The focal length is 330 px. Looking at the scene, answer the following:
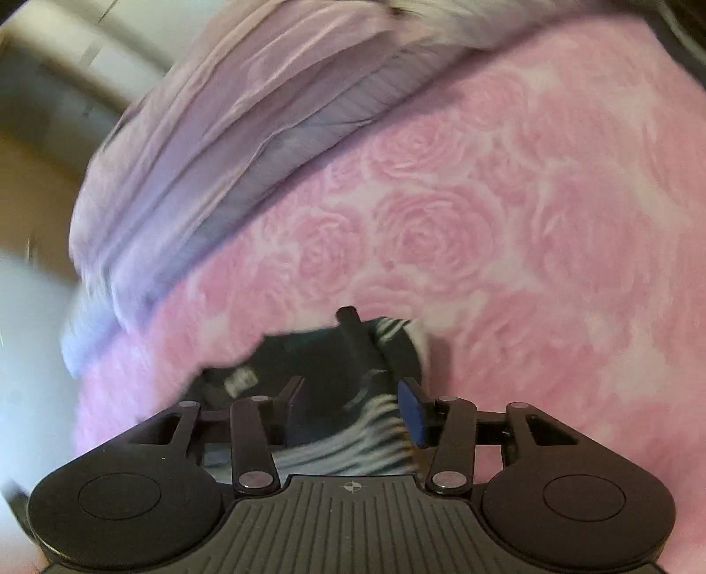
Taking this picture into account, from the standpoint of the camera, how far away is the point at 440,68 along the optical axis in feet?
1.054

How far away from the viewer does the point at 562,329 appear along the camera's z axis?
189 mm

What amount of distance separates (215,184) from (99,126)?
10.145ft

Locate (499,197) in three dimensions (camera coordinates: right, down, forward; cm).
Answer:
(11.9, -9.1, 24.5)

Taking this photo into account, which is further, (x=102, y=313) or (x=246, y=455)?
(x=102, y=313)

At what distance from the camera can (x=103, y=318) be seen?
1.984 ft

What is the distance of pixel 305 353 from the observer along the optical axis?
24.7cm

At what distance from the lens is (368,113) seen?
36.1cm

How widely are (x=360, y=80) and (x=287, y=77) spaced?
0.280 feet

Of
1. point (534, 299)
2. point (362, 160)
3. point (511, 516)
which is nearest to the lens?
point (511, 516)

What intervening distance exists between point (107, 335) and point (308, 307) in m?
0.688

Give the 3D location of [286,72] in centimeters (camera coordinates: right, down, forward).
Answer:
(-7.8, -26.4, 29.6)

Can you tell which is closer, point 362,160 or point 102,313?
point 362,160

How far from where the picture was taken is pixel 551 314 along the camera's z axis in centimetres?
19.7

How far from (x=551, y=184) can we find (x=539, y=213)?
3.1 cm

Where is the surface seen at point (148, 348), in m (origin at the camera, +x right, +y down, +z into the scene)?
(-0.395, 0.079, 0.534)

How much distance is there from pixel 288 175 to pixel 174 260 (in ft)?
0.823

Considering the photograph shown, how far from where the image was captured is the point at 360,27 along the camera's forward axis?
262 mm

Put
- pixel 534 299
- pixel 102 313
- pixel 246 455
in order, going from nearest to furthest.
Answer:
pixel 246 455 → pixel 534 299 → pixel 102 313

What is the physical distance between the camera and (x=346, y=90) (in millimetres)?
329

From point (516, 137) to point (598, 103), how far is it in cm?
10.3

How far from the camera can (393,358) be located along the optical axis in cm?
18.9

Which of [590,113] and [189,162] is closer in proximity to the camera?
[590,113]
